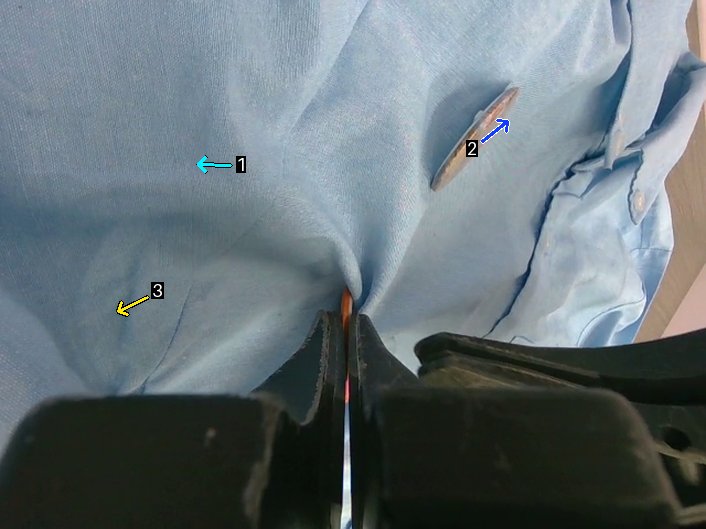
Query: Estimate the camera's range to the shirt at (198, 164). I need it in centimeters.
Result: 10.4 cm.
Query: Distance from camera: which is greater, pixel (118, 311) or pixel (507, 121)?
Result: Pixel (507, 121).
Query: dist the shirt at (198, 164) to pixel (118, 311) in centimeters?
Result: 4.4 cm.
